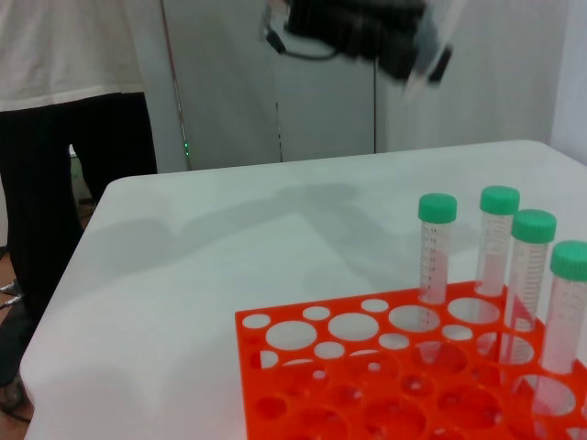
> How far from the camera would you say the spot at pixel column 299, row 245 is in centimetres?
54.1
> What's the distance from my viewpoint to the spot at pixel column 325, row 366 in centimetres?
29.6
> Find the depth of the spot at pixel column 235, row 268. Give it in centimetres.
50.3
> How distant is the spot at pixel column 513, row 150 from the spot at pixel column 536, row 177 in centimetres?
10.3
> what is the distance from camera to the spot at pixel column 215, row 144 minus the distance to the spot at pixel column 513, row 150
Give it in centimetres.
89.7
